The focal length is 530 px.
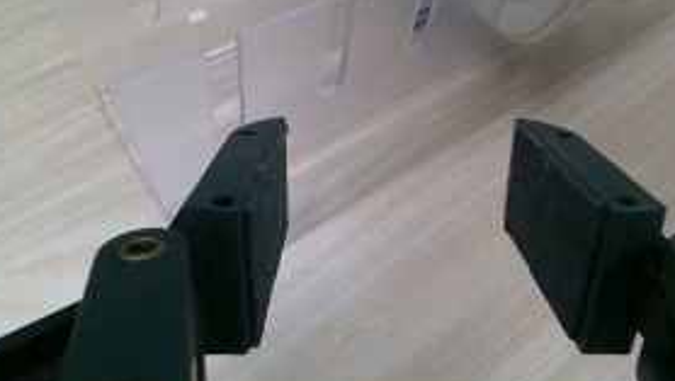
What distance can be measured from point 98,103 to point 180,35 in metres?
0.043

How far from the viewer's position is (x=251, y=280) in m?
0.083

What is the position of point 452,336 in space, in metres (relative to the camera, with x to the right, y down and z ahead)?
(0.037, 0.047, 0.171)

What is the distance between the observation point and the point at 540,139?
0.316 ft

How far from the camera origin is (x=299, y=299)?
17.6 centimetres

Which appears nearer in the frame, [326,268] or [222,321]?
[222,321]

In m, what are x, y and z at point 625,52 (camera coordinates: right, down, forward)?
(0.138, -0.066, 0.241)

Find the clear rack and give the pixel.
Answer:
(251,27)

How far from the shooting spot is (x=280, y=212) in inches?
4.13

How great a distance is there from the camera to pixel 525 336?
171mm

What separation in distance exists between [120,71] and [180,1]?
0.037 m

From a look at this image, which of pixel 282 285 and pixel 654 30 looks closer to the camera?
pixel 282 285

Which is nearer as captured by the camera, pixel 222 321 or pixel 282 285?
pixel 222 321

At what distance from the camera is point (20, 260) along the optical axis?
0.179 metres

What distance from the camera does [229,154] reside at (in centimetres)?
9.7

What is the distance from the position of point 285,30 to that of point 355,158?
69 millimetres

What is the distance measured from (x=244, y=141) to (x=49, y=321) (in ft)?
0.146

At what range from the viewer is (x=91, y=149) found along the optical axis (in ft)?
0.666
